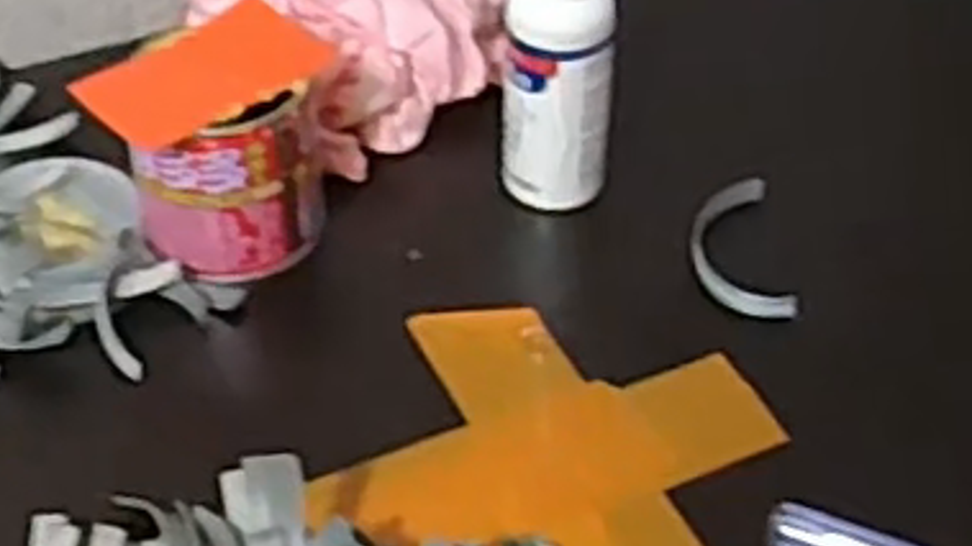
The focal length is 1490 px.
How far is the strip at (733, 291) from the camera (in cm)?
56.7
